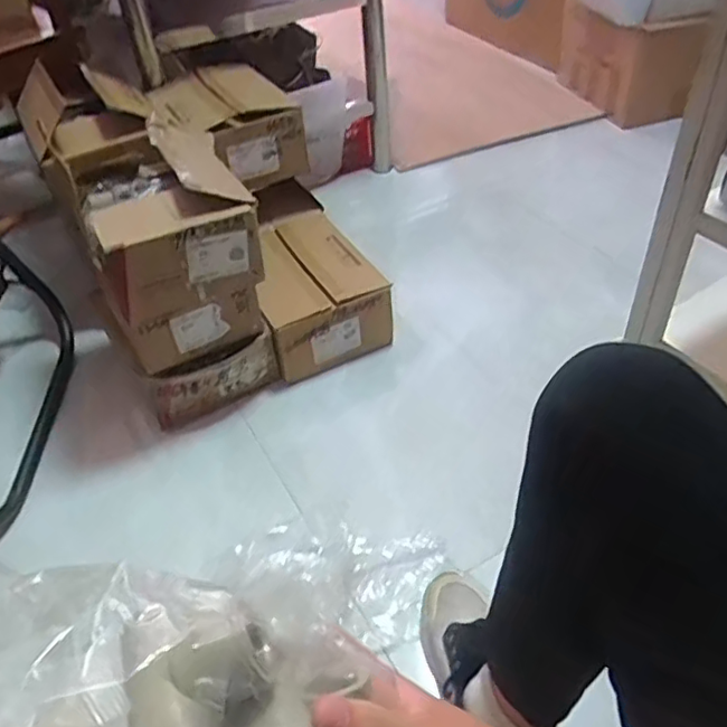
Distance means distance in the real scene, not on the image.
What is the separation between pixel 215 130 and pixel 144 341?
442 mm

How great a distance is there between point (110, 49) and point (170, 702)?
1.673 meters

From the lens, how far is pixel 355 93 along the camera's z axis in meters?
1.700

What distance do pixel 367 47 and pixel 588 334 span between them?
873mm

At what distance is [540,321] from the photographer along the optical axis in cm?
150.2

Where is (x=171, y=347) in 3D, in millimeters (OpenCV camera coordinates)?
(-295, -25, 1008)

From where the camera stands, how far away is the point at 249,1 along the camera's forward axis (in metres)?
2.008

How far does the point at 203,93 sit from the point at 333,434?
72.1 centimetres

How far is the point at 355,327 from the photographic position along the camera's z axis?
3.833ft

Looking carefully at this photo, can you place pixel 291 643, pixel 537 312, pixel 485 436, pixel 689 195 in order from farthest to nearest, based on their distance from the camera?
1. pixel 537 312
2. pixel 485 436
3. pixel 689 195
4. pixel 291 643

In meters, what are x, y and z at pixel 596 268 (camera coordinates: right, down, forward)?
(0.465, -0.189, 1.308)

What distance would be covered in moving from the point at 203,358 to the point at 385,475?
347mm

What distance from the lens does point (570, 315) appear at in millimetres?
1455

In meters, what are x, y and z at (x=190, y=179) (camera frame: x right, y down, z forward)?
(-0.239, -0.255, 0.908)

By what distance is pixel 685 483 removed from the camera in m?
0.413

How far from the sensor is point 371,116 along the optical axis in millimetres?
1694

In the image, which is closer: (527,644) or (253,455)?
(527,644)

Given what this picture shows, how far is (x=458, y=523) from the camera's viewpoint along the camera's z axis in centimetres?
93.1

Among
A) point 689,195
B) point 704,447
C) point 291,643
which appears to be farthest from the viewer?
point 689,195

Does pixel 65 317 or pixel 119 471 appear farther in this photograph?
pixel 65 317

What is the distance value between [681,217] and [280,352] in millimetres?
653

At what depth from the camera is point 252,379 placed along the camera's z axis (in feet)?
3.752
